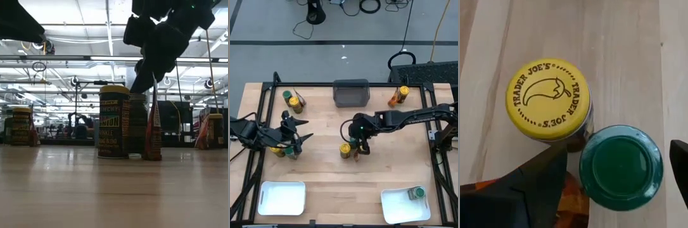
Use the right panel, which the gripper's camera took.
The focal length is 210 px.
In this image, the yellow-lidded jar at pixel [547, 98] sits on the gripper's left.
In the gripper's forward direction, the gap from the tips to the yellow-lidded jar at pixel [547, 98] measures 1.7 cm.
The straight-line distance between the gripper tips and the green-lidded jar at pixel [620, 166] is 0.9 cm.
